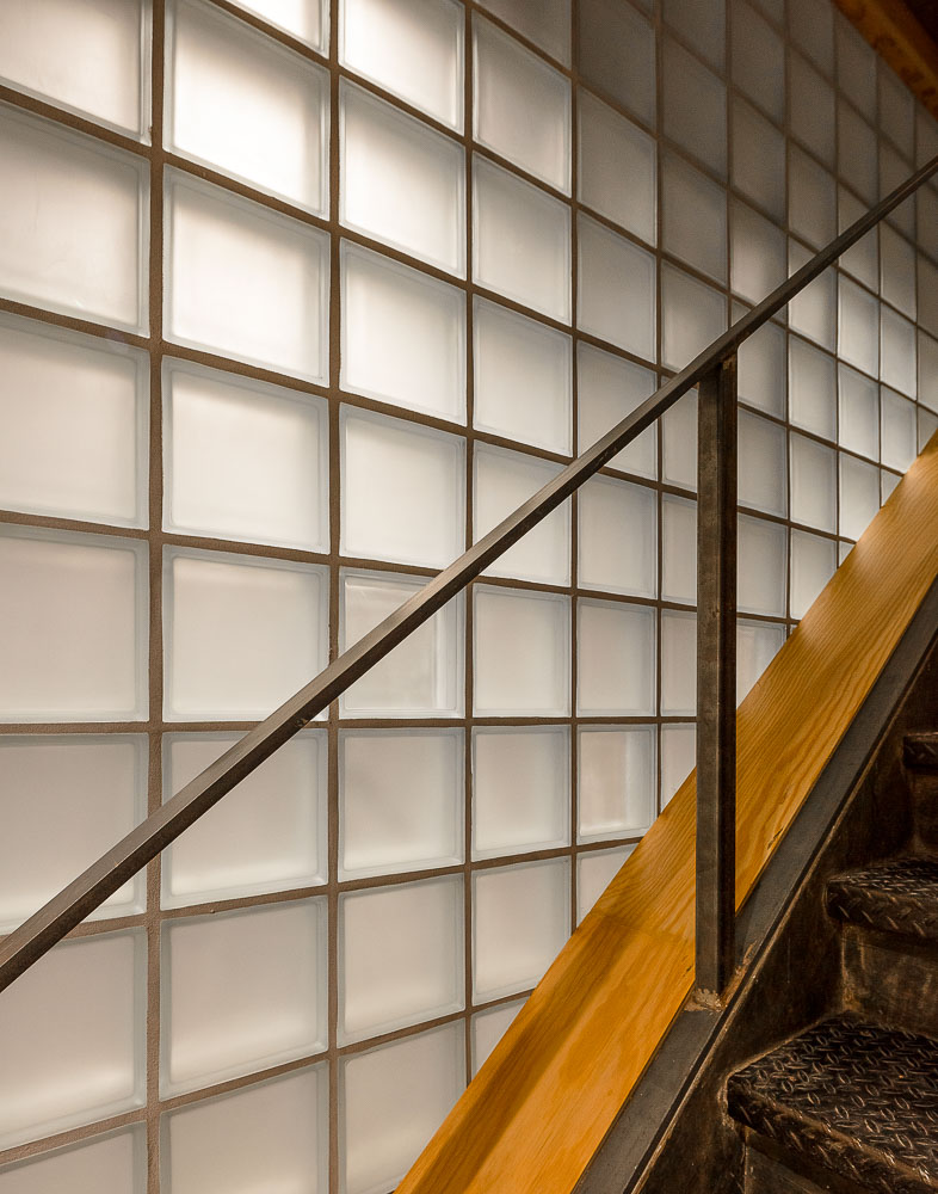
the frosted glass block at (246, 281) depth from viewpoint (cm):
115.5
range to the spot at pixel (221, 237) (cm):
113.9
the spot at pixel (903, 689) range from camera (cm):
140.5
